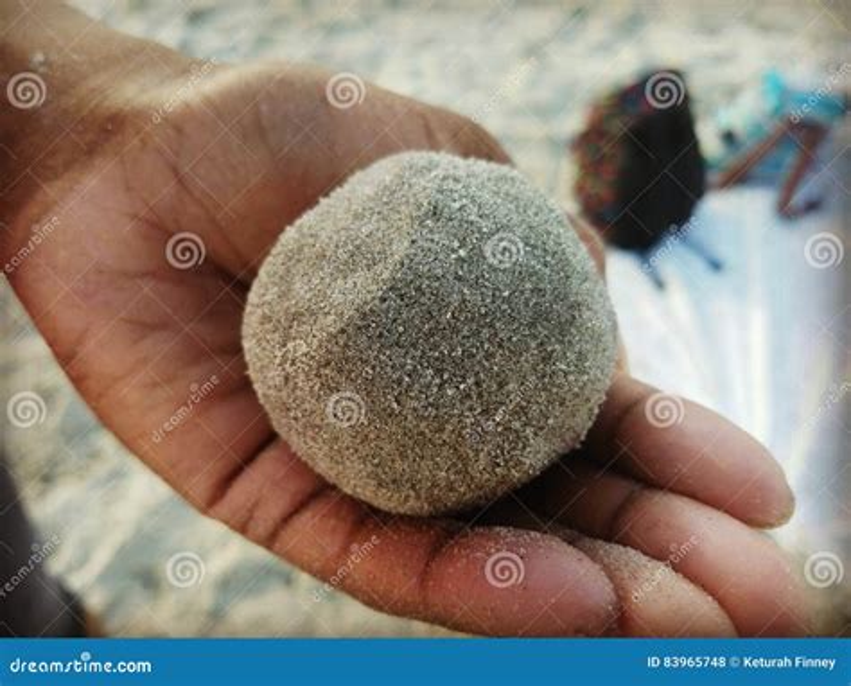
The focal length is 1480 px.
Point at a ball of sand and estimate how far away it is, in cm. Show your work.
Pixel: (429, 333)
Edge pixels: (250, 361), (609, 307)
Span in the image = √((609 − 250)² + (361 − 307)²) = 363 px
Real span ≈ 6.3 cm
Distance from the camera = focal length × real span / span in the image = 1480 × 6.3 / 363 = 25.7 cm
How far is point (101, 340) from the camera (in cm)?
30.3
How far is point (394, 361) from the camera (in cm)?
25.2
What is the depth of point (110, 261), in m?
0.305
